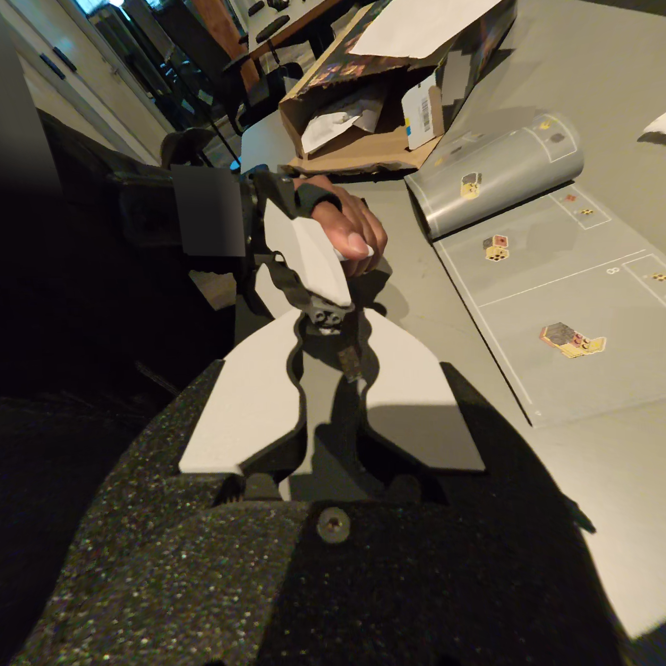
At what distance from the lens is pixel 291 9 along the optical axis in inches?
58.08

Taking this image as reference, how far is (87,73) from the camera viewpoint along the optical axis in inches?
98.82

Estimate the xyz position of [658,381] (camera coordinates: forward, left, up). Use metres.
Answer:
(0.164, -0.191, -0.028)

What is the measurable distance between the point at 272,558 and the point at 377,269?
10.92 inches

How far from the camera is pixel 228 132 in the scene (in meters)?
3.077

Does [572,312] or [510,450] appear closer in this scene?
[510,450]

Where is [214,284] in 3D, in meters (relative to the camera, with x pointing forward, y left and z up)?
(1.271, 0.540, 0.219)

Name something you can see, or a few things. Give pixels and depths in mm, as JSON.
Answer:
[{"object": "grey worktop", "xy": [425, 278], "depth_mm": 267}, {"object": "dark bar", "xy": [350, 360], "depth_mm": 253}]

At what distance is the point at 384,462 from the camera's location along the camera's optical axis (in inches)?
2.76

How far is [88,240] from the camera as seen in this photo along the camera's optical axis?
22.6 cm

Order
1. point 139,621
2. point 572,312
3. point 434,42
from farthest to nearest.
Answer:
point 434,42, point 572,312, point 139,621

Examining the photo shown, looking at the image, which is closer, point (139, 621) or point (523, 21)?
point (139, 621)

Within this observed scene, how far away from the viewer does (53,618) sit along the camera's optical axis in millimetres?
42

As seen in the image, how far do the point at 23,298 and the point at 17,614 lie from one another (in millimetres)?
167

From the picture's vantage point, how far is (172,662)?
36 mm

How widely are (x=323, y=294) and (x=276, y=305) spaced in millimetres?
51

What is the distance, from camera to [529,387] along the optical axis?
186mm

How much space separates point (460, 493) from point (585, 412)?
170mm
